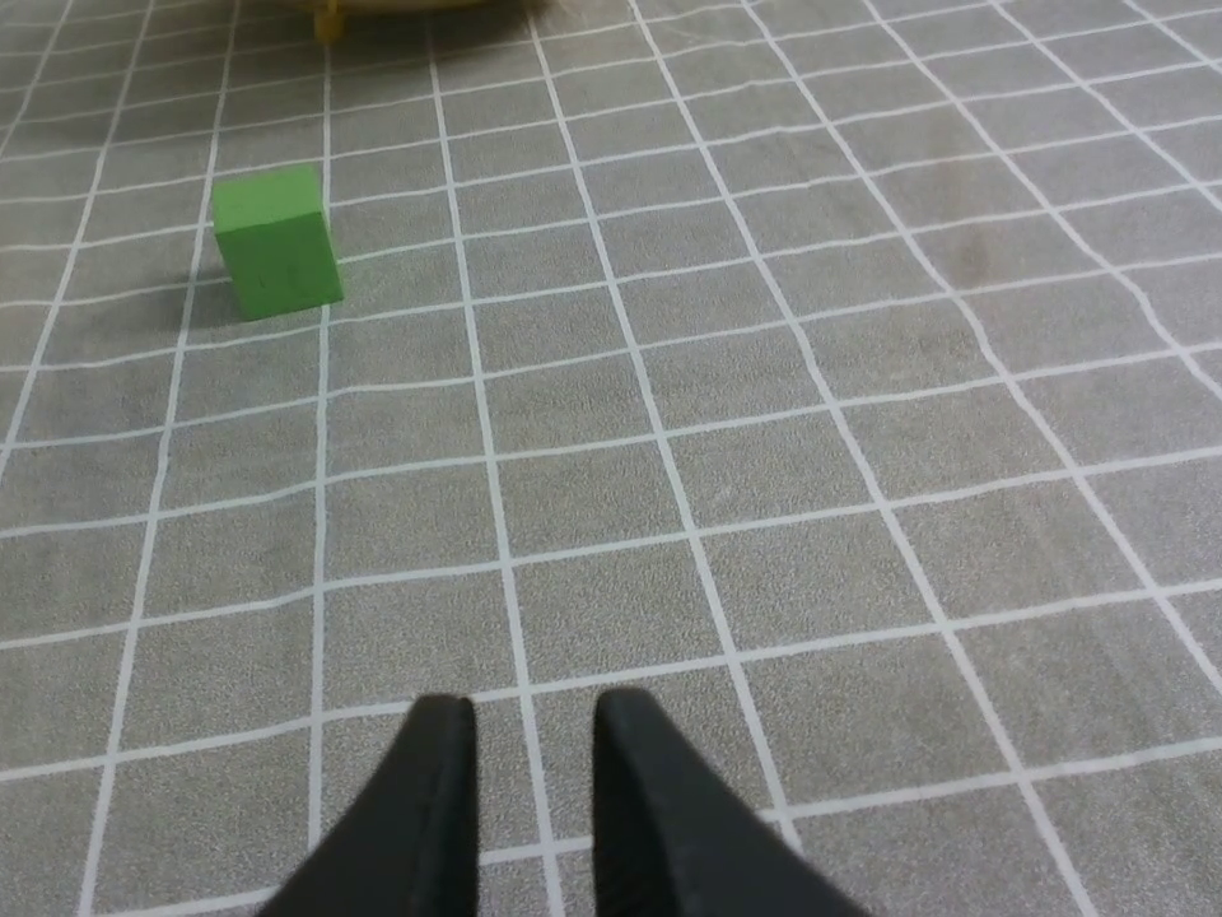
Measured across, the green cube comes to 35 millimetres.
